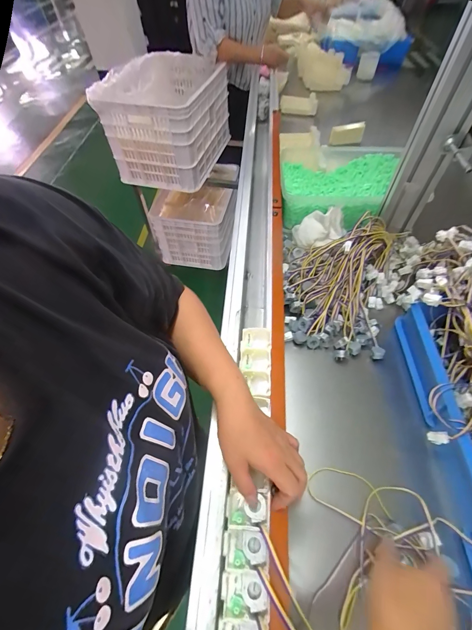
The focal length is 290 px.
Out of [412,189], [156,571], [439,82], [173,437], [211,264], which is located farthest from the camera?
[211,264]

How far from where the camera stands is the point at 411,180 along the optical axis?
23.87 inches

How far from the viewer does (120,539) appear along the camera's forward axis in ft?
0.656

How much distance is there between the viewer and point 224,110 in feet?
4.413

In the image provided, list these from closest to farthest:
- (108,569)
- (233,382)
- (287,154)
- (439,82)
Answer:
(108,569) < (233,382) < (439,82) < (287,154)

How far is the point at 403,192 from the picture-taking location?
62.3 centimetres

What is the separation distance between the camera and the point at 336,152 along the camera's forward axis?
2.951 feet

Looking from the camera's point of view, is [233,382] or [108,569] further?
[233,382]

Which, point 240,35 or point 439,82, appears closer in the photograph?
point 439,82

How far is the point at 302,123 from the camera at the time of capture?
122.2 centimetres

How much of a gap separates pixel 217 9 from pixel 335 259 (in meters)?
1.148

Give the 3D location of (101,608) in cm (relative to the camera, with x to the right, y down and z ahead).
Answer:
(-8.1, 17.7, 17.4)

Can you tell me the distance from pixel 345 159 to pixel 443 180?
1.030 ft

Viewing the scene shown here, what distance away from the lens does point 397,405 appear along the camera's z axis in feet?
1.827

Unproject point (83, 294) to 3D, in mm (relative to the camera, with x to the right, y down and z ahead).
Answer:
(-114, -15, 216)

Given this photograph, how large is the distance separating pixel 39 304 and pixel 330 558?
0.563 metres

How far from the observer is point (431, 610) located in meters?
0.265

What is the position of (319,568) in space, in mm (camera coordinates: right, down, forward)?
(135, 408, 466)

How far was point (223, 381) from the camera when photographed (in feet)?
1.099

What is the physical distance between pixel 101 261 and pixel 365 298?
1.889 feet

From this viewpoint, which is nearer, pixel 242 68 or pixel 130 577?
pixel 130 577

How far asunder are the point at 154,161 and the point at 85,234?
42.12 inches

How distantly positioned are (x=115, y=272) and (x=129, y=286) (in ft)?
0.055
